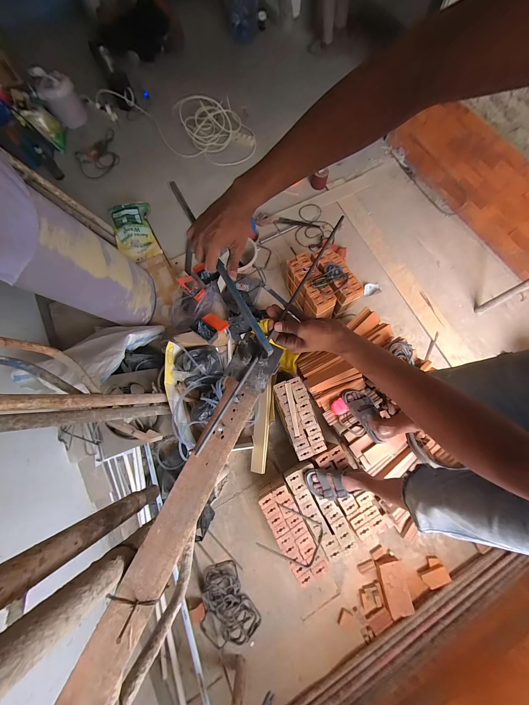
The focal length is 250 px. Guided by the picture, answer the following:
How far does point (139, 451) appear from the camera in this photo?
4.100 feet

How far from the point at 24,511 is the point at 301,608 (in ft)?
3.926

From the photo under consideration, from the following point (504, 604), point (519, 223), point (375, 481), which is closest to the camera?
point (375, 481)

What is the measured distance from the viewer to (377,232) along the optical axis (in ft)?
5.483

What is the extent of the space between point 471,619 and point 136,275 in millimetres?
2224

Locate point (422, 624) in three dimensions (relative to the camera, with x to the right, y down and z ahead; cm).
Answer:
(67.9, 116.8, 106.6)

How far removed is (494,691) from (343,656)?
0.525m

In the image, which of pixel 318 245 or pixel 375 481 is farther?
pixel 318 245

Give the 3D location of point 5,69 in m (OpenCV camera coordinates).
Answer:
(-1.637, -1.789, 1.571)

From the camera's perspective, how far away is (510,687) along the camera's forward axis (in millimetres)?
892

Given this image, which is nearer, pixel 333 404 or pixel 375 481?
pixel 375 481

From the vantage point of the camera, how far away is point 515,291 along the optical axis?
1.287 m

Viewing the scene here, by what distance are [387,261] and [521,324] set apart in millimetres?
896

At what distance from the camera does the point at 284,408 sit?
3.726 ft

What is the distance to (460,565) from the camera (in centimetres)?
112.7

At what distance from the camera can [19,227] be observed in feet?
2.766

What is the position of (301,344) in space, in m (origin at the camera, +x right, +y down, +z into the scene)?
(0.064, -0.014, 0.434)

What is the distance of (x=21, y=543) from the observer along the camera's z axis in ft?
2.694

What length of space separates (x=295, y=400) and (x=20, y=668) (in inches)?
39.50

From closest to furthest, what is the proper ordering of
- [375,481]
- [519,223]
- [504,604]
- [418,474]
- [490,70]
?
[490,70] < [418,474] < [375,481] < [504,604] < [519,223]

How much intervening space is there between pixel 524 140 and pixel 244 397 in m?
1.938

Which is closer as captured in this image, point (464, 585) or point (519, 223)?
point (464, 585)

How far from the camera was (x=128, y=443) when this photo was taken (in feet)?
3.545
